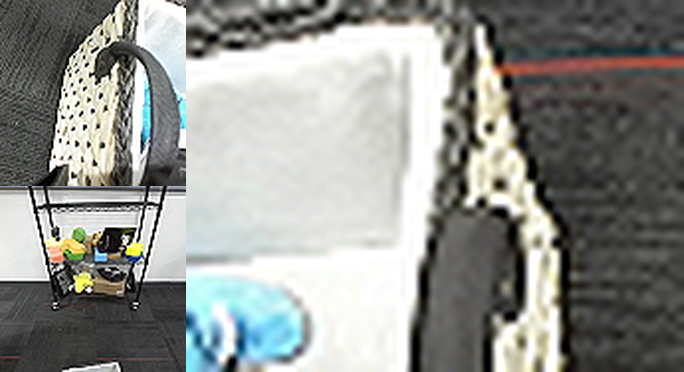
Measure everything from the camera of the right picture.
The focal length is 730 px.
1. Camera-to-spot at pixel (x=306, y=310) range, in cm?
34.7 cm.
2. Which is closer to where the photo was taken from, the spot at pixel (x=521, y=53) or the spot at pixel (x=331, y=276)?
The spot at pixel (x=331, y=276).
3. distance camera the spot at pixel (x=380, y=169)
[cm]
28.1 cm.
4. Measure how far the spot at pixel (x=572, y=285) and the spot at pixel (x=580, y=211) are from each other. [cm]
3.8 cm.
